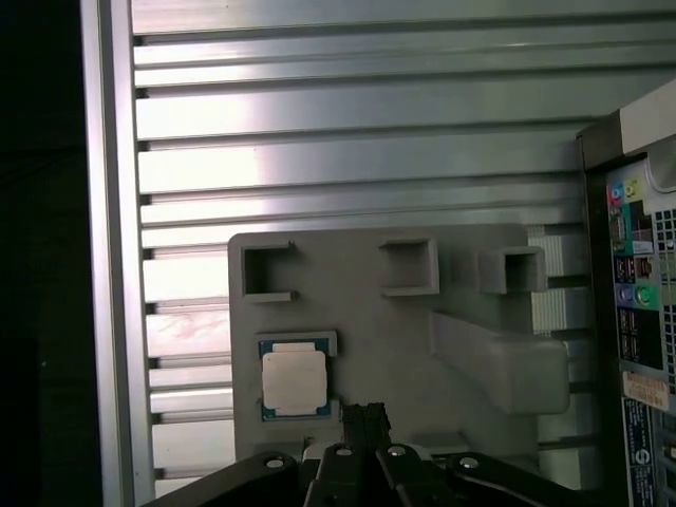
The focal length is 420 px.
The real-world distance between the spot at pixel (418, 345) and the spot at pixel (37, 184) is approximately 1.210 metres.
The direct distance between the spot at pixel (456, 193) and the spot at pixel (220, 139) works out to 0.180 metres.
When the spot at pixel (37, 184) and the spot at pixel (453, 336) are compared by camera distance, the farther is the spot at pixel (37, 184).
